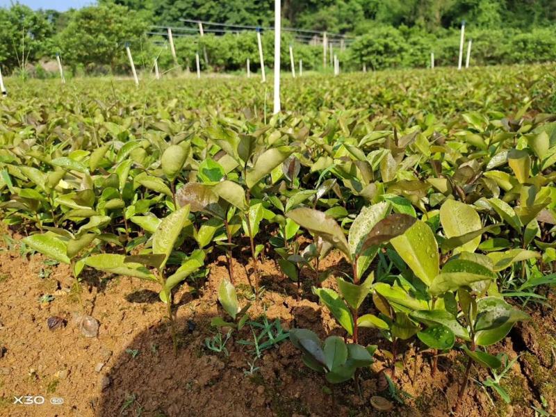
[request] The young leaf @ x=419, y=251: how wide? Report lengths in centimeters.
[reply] about 3.2 cm
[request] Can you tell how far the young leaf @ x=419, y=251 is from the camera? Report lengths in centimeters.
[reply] about 45.8 cm
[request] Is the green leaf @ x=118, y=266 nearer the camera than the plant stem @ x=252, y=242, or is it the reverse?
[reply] the green leaf
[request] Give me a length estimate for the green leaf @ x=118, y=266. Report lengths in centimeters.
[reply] about 7.0 cm
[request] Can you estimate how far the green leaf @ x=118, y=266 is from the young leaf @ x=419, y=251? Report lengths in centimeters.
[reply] about 28.4 cm
